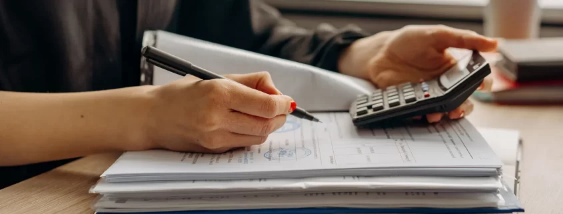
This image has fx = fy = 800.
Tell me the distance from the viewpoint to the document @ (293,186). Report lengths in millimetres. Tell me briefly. 532 mm or so.
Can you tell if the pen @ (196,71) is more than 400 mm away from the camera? yes
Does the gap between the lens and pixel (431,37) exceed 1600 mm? no
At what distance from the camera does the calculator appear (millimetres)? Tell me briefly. 659 mm from the camera.
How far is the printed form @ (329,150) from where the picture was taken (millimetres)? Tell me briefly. Estimated at 590 mm.
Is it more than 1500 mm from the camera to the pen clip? no
